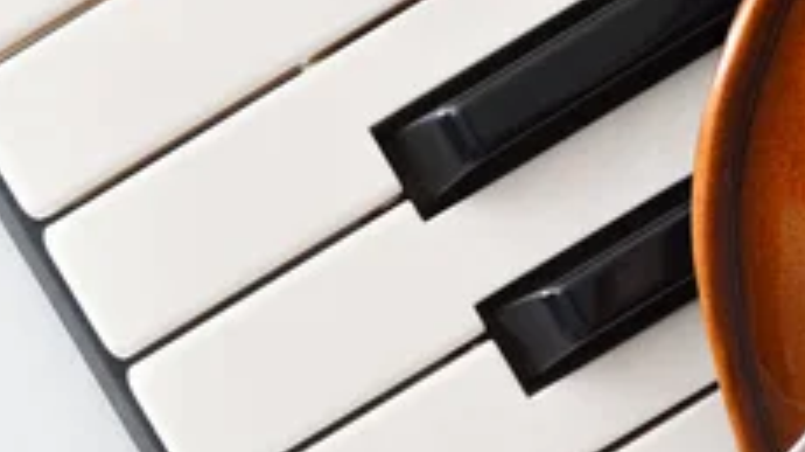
[request] Distance of point (176, 397) from camera < 23 centimetres?
(a) Yes
(b) No
[reply] (b)
[request] How much is the distance from point (5, 415) to the white piano key at (397, 296)?
(a) 6.0 centimetres
(b) 8.6 centimetres
(c) 4.1 centimetres
(d) 2.9 centimetres
[reply] (b)
[request] What's the depth to the white piano key at (397, 296)?
(a) 30.4 centimetres
(b) 47.5 centimetres
(c) 19.4 centimetres
(d) 74.4 centimetres
[reply] (b)
